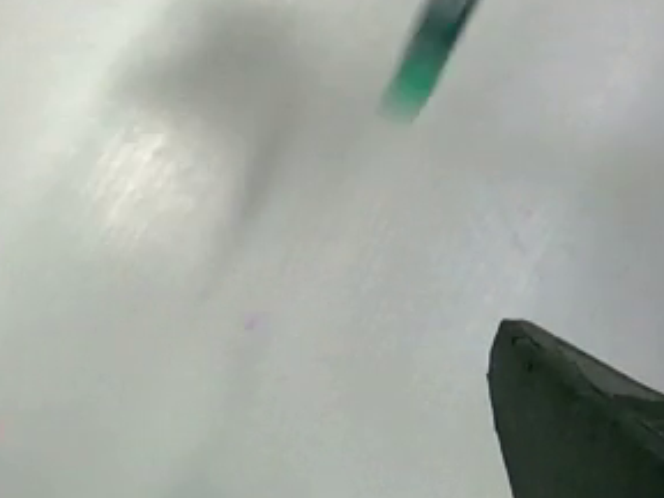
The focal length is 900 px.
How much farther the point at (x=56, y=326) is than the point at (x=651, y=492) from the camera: 0.257 m.
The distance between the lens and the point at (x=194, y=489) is 0.363 m.
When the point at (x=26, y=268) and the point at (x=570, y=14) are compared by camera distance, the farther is the point at (x=570, y=14).
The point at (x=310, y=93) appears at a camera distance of 0.378 m.
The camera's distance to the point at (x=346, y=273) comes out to 0.381 m.
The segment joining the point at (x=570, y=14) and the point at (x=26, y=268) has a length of 0.259 m.
